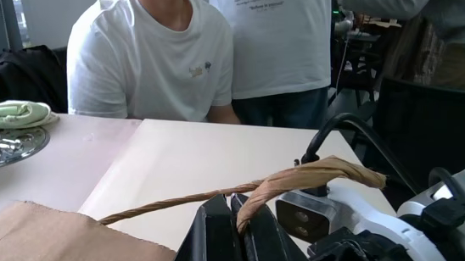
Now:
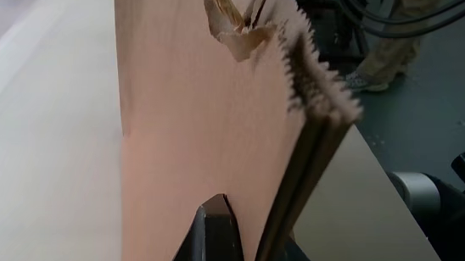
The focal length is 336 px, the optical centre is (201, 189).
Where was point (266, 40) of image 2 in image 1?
moved
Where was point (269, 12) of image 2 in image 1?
moved
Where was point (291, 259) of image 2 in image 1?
on the gripper
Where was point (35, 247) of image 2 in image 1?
out of view
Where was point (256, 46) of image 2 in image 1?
moved
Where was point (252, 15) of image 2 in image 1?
moved
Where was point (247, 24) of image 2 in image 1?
moved
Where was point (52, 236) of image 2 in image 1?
out of view
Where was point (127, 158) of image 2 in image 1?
out of view
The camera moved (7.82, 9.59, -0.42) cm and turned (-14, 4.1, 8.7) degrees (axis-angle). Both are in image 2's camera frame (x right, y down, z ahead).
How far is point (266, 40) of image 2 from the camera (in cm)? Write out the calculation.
Match in image 1: it moved, so can't triangulate
Depth by eye ≈ 6.7 cm
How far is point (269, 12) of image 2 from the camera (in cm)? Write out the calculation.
Match in image 1: it moved, so can't triangulate
Depth by eye ≈ 7.0 cm
